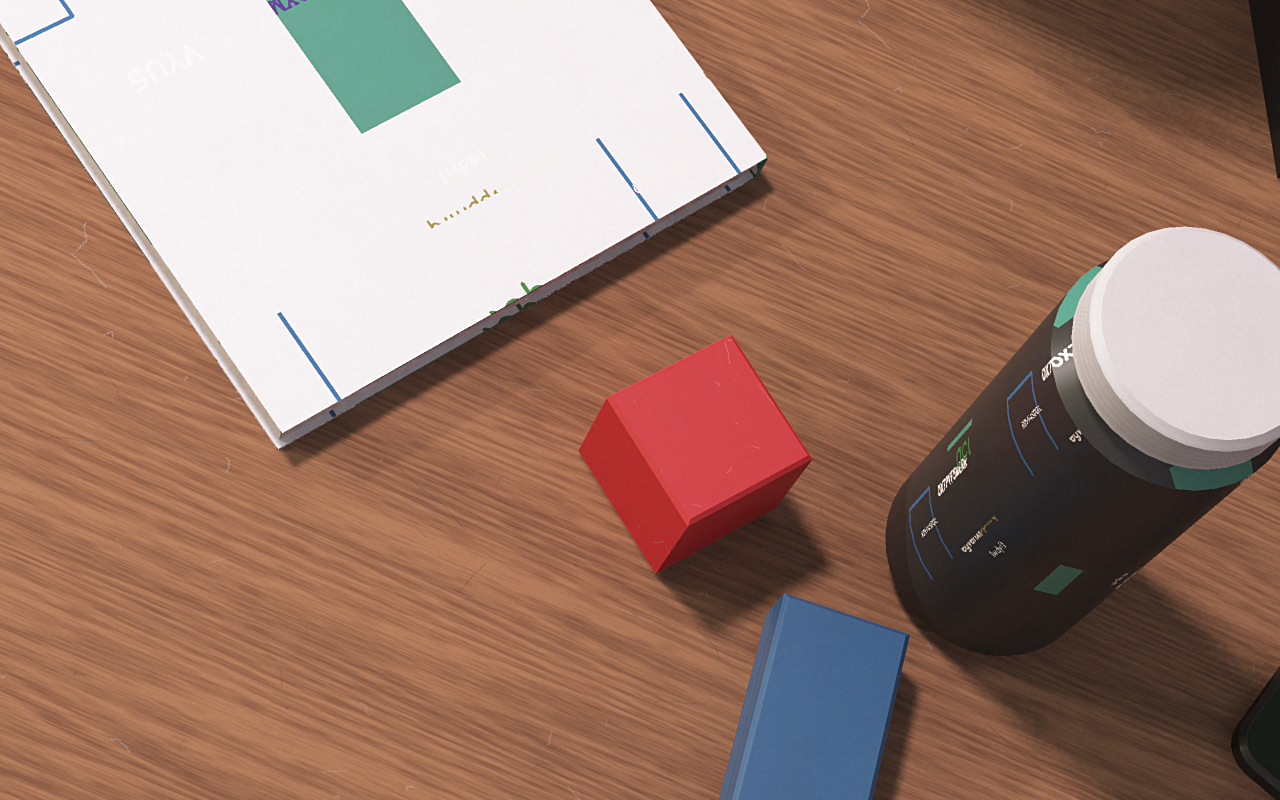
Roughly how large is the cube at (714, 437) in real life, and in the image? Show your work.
Real span ≈ 5.3 cm
Endpoints: (611, 503), (774, 400)
Span in pixels = √((774 − 611)² + (503 − 400)²) = 193 px
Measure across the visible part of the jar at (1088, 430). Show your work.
Real span ≈ 5.8 cm
Endpoints: (1019, 349), (1177, 536)
Span in pixels = √((1177 − 1019)² + (536 − 349)²) = 245 px
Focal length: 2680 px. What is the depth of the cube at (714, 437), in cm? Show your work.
Depth = focal length × real span / span in pixels = 2680 × 5.3 / 193 = 73.6 cm
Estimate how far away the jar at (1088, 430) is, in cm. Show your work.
Depth = focal length × real span / span in pixels = 2680 × 5.8 / 245 = 63.4 cm
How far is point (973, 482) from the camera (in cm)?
66.3
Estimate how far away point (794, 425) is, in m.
0.742
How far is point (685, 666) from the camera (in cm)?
70.8
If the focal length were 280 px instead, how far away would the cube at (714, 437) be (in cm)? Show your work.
Depth = focal length × real span / span in pixels = 280 × 5.3 / 193 = 7.7 cm
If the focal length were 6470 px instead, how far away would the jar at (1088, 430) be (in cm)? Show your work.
Depth = focal length × real span / span in pixels = 6470 × 5.8 / 245 = 153.2 cm
